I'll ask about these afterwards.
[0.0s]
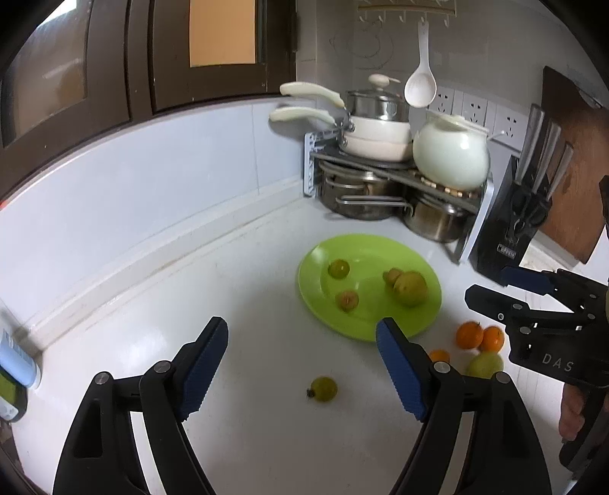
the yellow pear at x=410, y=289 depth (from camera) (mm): 284
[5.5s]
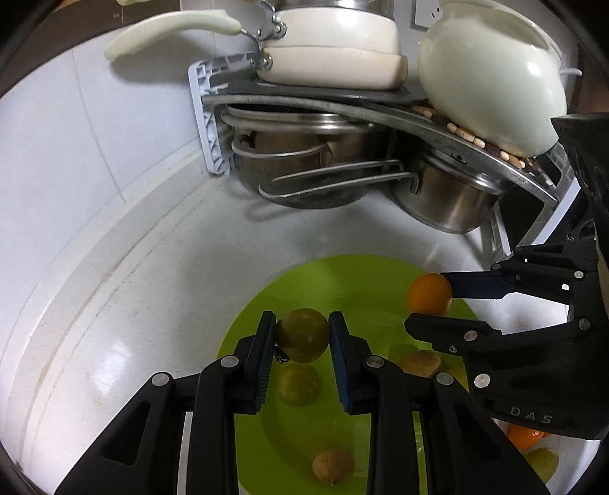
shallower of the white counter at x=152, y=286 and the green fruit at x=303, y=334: green fruit
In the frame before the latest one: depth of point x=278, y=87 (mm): 444
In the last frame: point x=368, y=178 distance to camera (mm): 188
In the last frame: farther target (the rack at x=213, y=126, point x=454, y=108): rack at x=213, y=126
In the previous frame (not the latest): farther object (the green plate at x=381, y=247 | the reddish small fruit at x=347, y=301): green plate
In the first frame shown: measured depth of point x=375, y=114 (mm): 379
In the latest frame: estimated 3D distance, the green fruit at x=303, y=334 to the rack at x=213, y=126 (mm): 258
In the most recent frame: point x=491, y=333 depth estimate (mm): 77
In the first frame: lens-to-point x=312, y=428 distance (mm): 191
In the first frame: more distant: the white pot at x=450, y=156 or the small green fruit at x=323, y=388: white pot
